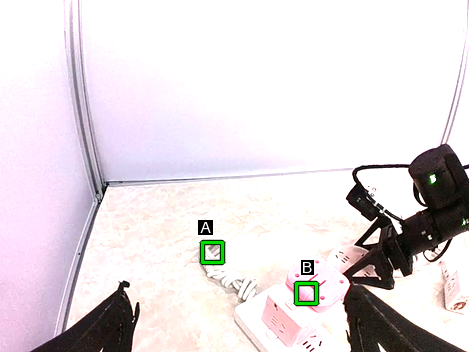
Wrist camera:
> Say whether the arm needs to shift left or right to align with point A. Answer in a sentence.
To bring the tool in line with point A, nudge it left.
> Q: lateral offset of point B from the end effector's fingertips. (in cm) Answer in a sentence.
Compared with the fingertips, point B sits off to the side by 7.6cm right.
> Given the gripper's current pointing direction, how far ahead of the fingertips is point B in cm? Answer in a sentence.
The along-axis distance from the fingertips to point B works out to 10.9cm.
